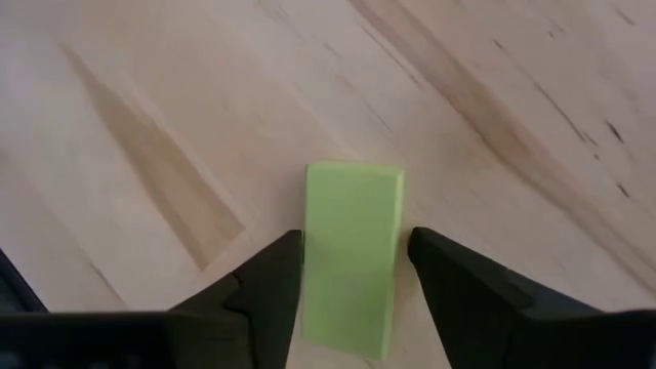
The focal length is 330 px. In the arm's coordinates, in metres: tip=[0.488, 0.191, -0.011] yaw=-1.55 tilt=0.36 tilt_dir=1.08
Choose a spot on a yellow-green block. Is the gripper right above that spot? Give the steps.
Yellow-green block: pixel (349, 251)
Where the gripper would land: (366, 242)
Gap right in the picture ≈ -0.002 m
Gap up in the picture ≈ 0.002 m
Picture right, in the arm's axes = (cos(yaw), sin(yaw)) = (cos(-1.55), sin(-1.55)) = (0.021, -1.000)
Picture up, in the arm's axes = (-sin(yaw), cos(yaw)) = (1.000, 0.021)
Move = gap right × picture right + gap up × picture up = -0.002 × (0.021, -1.000) + 0.002 × (1.000, 0.021) = (0.002, 0.002) m
Goal = tip + move = (0.488, 0.191) + (0.002, 0.002) = (0.490, 0.193) m
Distance to move = √(0.002² + 0.002²) = 0.003 m
Lined up (within 0.02 m)? 0.003 < 0.02, so yes
